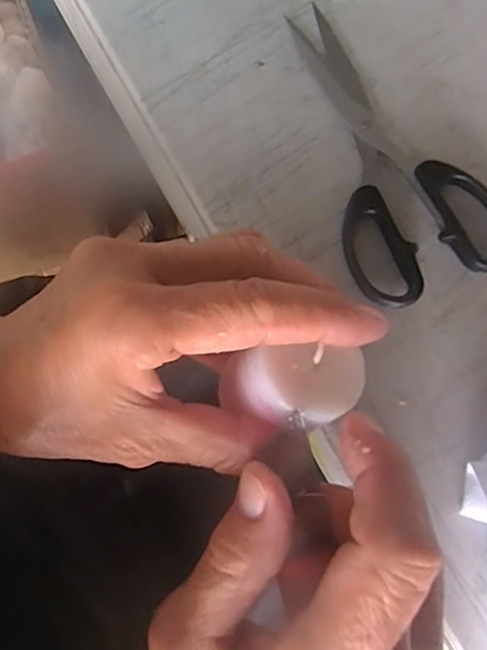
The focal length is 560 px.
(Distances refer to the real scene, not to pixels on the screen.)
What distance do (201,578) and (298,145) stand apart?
0.220 m

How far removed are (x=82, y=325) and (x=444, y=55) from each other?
272 mm

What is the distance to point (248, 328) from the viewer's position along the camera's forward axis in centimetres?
15.6

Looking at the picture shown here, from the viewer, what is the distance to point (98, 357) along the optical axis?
0.152 meters

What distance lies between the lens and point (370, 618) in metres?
0.137

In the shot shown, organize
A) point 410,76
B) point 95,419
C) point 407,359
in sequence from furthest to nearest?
point 410,76
point 407,359
point 95,419

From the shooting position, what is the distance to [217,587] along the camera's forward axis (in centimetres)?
15.8

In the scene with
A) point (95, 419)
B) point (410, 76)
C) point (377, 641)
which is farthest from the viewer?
point (410, 76)

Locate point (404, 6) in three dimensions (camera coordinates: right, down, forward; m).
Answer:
(0.089, -0.180, 0.323)

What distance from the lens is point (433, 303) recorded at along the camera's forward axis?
0.288m

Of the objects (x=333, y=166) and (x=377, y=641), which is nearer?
(x=377, y=641)

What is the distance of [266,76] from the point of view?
12.03 inches

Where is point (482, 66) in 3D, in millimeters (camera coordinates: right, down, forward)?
(128, -141, 319)

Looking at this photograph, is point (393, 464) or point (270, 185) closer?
point (393, 464)

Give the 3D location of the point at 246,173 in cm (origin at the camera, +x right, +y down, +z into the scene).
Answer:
(0.0, -8.0, 29.5)

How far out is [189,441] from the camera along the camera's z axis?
17.4 cm

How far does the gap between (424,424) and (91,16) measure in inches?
11.06

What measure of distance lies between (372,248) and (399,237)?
1.3 centimetres

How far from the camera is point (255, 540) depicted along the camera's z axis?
0.157 meters

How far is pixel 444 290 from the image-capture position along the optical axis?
290 mm

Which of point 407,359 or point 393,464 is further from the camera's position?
point 407,359

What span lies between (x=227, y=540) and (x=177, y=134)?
21.5 centimetres
